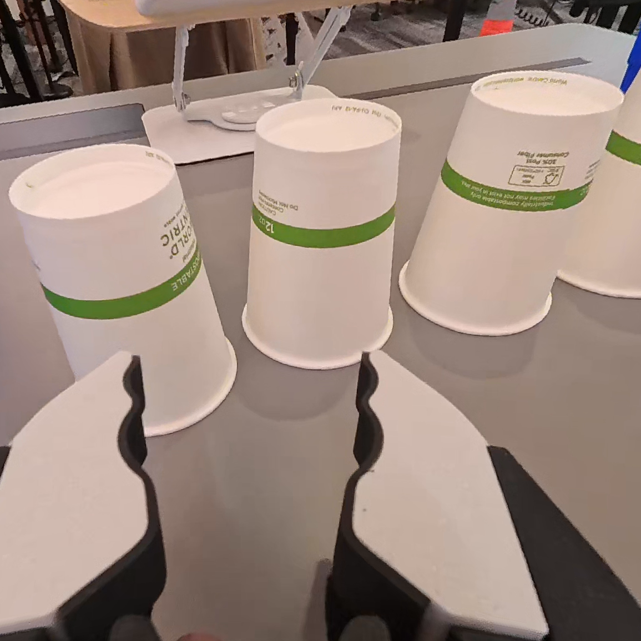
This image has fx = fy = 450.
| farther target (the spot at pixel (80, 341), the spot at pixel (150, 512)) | spot at pixel (80, 341) |
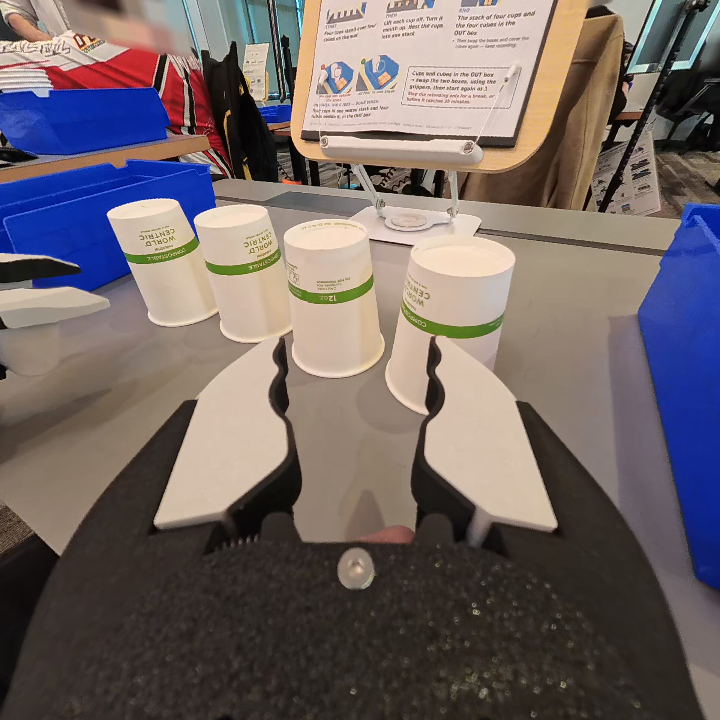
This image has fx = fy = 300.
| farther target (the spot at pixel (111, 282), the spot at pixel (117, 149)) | spot at pixel (117, 149) |
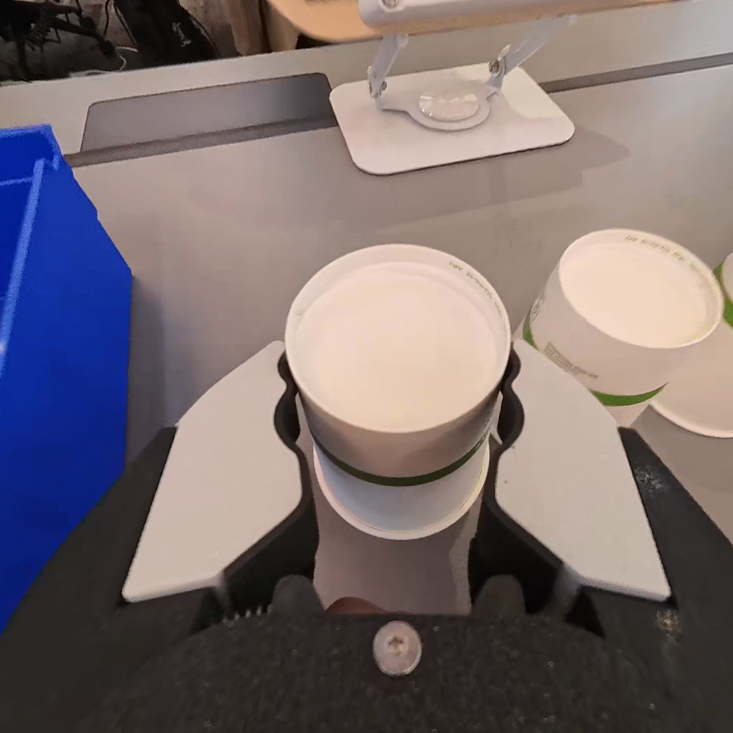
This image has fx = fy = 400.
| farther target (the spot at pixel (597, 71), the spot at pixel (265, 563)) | spot at pixel (597, 71) |
